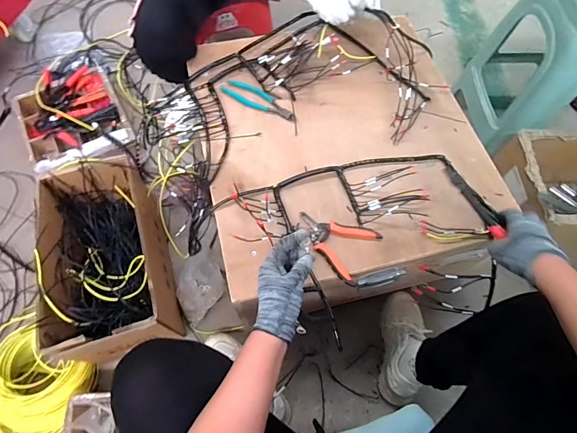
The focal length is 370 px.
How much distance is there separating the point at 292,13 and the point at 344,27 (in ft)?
0.659

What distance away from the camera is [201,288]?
93.5 cm

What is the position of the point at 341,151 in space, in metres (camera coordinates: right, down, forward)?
(0.115, -0.139, 0.799)

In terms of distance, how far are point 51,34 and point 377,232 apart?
4.487 feet

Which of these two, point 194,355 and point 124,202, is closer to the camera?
point 194,355

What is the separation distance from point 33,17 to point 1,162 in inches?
25.34

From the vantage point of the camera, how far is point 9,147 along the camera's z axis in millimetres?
1116

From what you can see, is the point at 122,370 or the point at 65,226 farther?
the point at 65,226

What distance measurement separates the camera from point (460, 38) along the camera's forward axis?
4.502 feet

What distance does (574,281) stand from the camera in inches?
18.64

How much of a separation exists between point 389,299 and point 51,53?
1358 millimetres

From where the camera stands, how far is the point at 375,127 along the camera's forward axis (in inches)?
32.83

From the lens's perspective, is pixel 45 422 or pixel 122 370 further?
pixel 45 422

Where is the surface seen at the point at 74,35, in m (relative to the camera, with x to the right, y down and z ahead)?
(-0.763, -0.645, 1.321)

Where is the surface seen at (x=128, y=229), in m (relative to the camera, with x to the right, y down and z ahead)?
(-0.394, 0.032, 0.911)

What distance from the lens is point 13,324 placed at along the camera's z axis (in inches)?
34.22

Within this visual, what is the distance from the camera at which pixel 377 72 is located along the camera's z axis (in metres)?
0.893

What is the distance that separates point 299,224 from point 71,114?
29.52 inches

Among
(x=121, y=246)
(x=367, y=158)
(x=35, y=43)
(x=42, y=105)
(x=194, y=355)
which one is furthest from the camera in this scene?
(x=35, y=43)

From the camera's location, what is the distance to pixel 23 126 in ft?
3.463

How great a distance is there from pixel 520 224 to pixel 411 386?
1.399ft

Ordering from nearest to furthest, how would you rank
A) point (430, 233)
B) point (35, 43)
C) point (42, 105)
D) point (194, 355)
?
1. point (194, 355)
2. point (430, 233)
3. point (42, 105)
4. point (35, 43)

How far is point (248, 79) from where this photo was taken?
867mm
